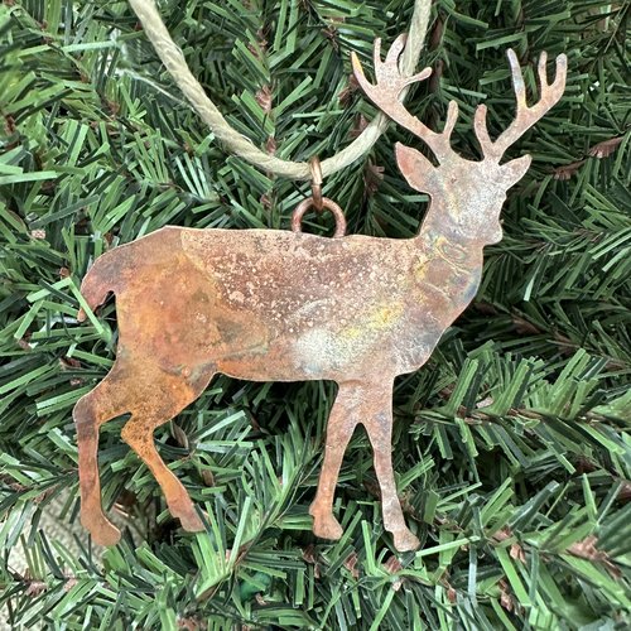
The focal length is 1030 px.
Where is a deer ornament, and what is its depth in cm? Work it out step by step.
Location: (300, 306)
Edges: (81, 461), (562, 94)
Span in the image = sqrt((562 - 81)^2 + (461 - 94)^2) = 605 px
Actual span ≈ 9.4 cm
Depth = focal length * actual span / span in the image = 1030 * 9.4 / 605 = 16.0 cm
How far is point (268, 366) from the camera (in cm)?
15.8
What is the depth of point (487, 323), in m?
0.19
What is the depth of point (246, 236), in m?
0.16
